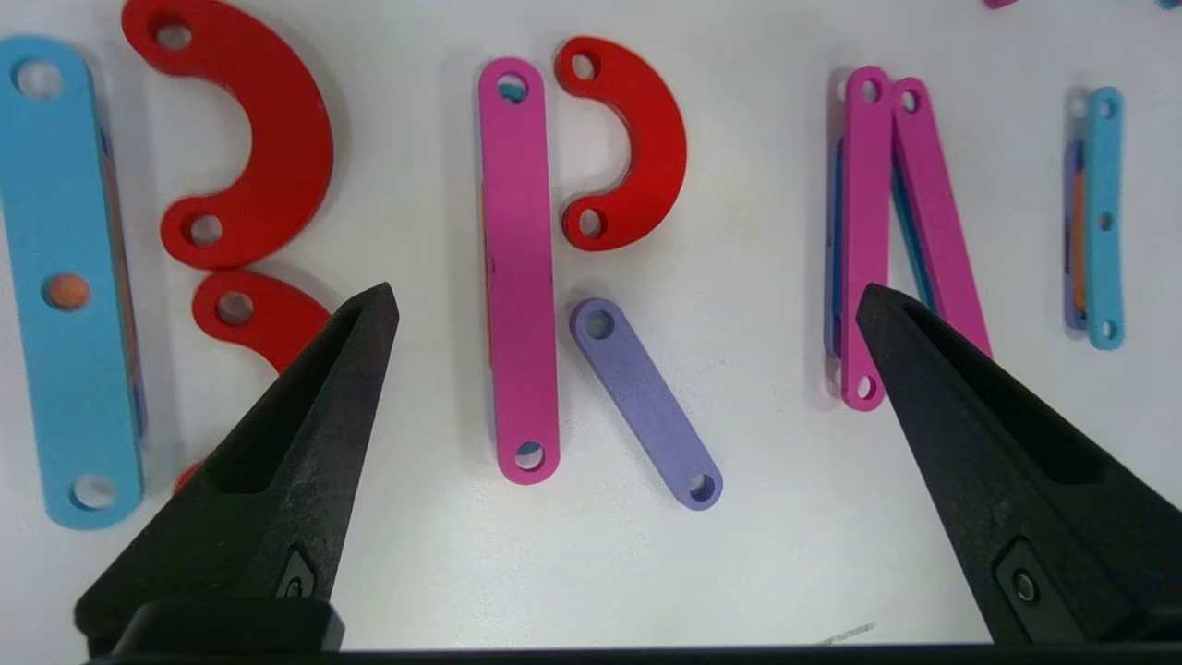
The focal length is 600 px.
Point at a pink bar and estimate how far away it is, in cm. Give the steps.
Pixel: (519, 261)
Edges: (510, 58), (528, 483)
Apparent size = √((528 - 510)² + (483 - 58)²) = 425 px
Actual size ≈ 13.0 cm
Distance from the camera = focal length × actual size / apparent size = 600 × 13.0 / 425 = 18.4 cm
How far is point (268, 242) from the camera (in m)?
0.16
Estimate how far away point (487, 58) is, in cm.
18.7
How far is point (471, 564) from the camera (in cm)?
19.4
